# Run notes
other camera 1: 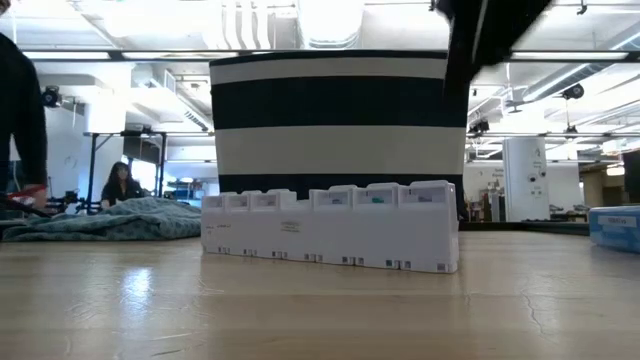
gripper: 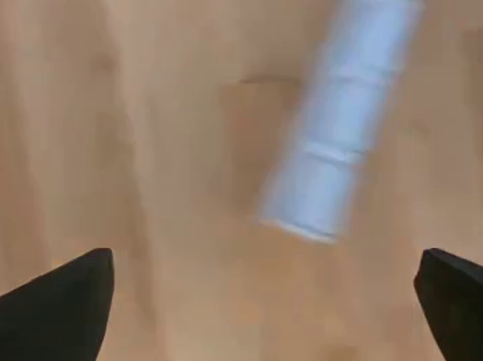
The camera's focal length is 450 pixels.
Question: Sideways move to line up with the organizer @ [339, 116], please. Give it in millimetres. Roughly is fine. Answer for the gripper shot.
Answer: right: 44

